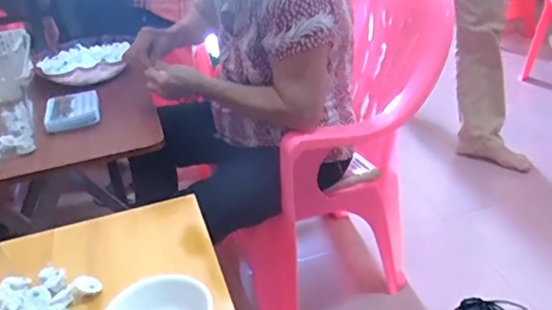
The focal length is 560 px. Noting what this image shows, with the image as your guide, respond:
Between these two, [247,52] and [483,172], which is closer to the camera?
[247,52]

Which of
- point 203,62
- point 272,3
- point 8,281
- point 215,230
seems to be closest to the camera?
point 8,281

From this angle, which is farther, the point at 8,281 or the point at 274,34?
the point at 274,34

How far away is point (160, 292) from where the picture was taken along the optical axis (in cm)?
62.1

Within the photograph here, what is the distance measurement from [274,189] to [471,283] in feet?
1.907

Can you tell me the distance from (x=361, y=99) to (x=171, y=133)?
18.29 inches

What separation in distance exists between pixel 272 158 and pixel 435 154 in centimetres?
87.7

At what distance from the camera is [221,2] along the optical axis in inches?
41.26

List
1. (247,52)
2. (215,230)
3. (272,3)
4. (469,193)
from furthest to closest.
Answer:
1. (469,193)
2. (215,230)
3. (247,52)
4. (272,3)

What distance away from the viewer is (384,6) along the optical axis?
1229 mm

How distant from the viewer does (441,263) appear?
1347 mm

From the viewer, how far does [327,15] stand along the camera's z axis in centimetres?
92.1

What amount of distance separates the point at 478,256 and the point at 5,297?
3.487 ft

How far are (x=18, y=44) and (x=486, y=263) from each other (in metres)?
1.169

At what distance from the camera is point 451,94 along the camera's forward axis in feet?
5.976

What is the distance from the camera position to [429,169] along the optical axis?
169.9cm

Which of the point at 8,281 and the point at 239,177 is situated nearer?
the point at 8,281

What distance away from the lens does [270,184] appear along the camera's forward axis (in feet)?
3.473

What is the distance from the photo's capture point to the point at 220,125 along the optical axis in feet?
3.786

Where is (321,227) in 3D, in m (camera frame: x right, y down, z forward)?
(0.119, 0.189, 1.457)

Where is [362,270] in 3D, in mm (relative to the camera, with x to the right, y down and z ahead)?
(222, 294, 1419)

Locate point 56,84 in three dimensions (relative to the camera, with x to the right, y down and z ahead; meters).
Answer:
(-0.476, -0.154, 1.208)

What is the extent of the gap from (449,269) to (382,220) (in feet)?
0.826
